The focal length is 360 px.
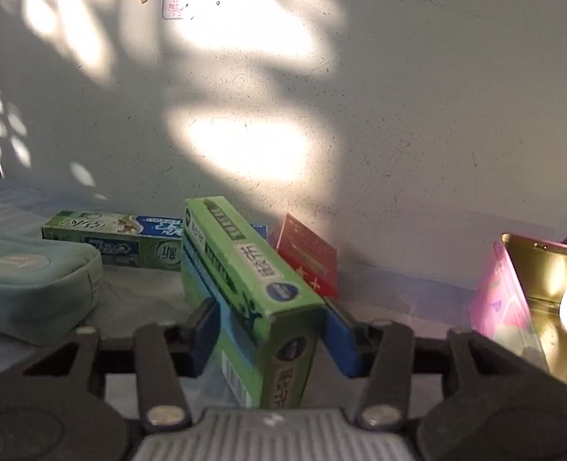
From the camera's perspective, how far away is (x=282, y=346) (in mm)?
140

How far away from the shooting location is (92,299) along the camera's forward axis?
220mm

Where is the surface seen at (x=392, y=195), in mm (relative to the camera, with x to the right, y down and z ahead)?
(95, -30, 305)

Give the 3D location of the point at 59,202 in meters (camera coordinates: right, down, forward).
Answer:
(-0.273, -0.033, 0.383)

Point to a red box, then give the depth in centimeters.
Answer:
(309, 255), 27.1 centimeters

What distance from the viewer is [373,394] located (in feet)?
0.209

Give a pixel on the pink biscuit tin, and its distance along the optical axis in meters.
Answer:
(509,302), 0.192 meters

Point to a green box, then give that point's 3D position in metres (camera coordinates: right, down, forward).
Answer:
(252, 297), at (-0.011, 0.025, 0.137)

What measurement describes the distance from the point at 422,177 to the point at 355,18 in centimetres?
14.2

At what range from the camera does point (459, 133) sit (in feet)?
0.872

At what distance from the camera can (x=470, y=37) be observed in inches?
8.99

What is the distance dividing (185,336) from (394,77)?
9.85 inches

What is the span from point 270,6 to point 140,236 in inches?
8.57

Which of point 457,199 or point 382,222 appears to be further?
point 382,222

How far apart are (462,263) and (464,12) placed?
0.727 ft

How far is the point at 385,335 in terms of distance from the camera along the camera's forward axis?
0.090 meters

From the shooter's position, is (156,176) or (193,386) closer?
(193,386)

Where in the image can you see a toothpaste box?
(118, 241)

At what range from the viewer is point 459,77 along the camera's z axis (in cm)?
24.6

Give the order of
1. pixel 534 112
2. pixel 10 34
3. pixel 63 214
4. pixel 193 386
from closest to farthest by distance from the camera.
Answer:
pixel 193 386 < pixel 534 112 < pixel 63 214 < pixel 10 34

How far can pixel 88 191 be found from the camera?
0.395 m
